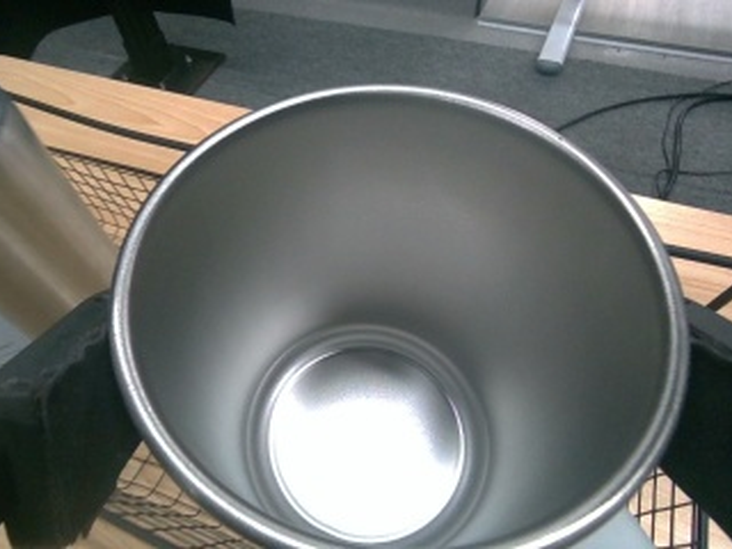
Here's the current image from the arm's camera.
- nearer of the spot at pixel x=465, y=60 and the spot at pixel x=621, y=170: The spot at pixel x=621, y=170.
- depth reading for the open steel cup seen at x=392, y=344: 12 centimeters.
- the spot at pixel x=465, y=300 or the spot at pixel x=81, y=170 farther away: The spot at pixel x=81, y=170.
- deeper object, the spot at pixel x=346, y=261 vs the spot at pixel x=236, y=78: The spot at pixel x=236, y=78.
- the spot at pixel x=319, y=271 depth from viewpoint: 11 centimeters.
